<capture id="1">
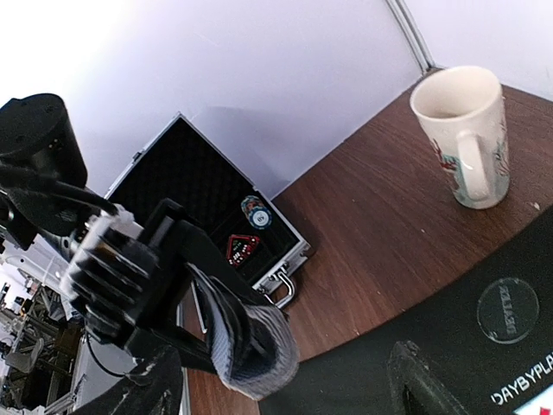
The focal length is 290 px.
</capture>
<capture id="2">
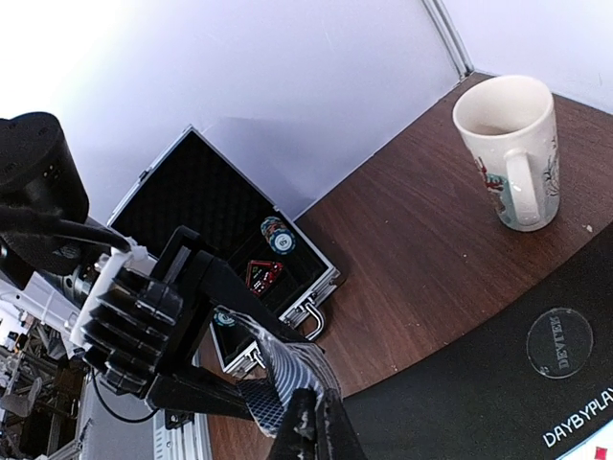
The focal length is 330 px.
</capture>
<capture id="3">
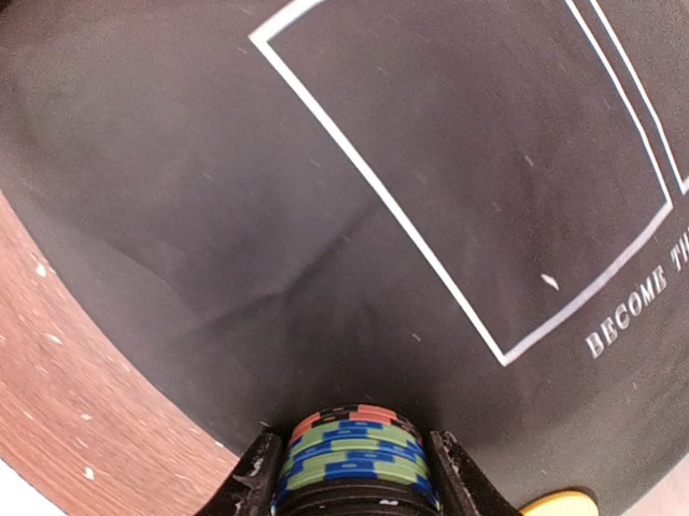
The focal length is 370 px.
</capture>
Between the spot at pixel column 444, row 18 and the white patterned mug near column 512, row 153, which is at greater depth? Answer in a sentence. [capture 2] The spot at pixel column 444, row 18 sits farther back.
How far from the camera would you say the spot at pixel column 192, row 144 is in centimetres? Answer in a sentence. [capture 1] The spot at pixel column 192, row 144 sits about 47.8 cm away.
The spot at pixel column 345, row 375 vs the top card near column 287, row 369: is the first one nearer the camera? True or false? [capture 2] false
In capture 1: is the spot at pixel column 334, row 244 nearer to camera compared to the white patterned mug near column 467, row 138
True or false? false
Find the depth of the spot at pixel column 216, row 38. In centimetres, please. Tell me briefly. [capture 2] Roughly 43.3 cm from the viewpoint.
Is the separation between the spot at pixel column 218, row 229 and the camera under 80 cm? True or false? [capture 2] true
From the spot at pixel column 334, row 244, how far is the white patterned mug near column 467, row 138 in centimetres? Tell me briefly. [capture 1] 23.7 cm
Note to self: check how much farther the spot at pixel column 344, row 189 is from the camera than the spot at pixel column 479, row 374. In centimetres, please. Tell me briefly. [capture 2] Something like 29.6 cm.
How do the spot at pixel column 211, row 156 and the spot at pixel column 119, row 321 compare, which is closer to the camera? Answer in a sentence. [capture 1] It's the spot at pixel column 119, row 321.
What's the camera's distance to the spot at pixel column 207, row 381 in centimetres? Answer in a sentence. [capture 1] It's roughly 37.2 cm from the lens.
